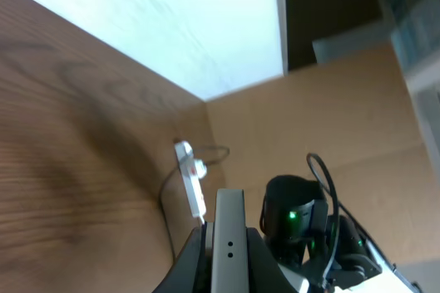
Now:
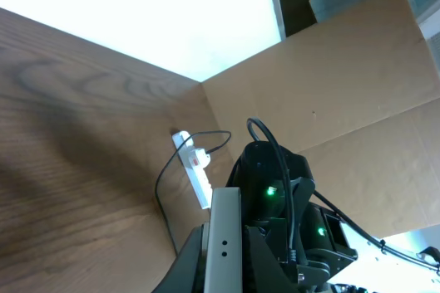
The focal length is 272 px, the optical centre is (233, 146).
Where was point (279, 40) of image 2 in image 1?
[280, 73]
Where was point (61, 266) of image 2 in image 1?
[76, 238]
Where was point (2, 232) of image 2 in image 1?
[37, 199]
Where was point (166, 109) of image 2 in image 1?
[173, 120]
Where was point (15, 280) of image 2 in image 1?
[41, 241]
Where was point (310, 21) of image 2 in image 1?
[311, 60]
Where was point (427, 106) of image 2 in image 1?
[407, 152]
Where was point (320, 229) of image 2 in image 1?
moved
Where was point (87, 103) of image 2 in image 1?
[111, 104]
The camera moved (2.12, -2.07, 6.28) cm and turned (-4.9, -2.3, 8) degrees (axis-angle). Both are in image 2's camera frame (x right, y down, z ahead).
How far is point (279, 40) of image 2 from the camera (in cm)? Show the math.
In image 1: (280, 73)
Lens distortion: small
Without the rotation = (280, 73) rotated by (4.9, 2.3, -8) degrees = (280, 40)
Shift in x = 280 − 279 = 1 px, too small to triangulate
Estimated depth ≈ 98.7 cm
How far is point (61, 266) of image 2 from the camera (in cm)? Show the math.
In image 1: (76, 238)
Lens distortion: small
Without the rotation = (76, 238) rotated by (4.9, 2.3, -8) degrees = (106, 230)
Shift in x = 106 − 61 = 45 px
Pixels from centre = 106 − 233 = -127 px
Depth = (focal length × move right − pixels from centre × move ahead) / shift = (272 × 2.12 − (-127) × 6.28) / 45 = (576.64 − (-797.56)) / 45 = 1374.2 / 45 = 30.5 cm
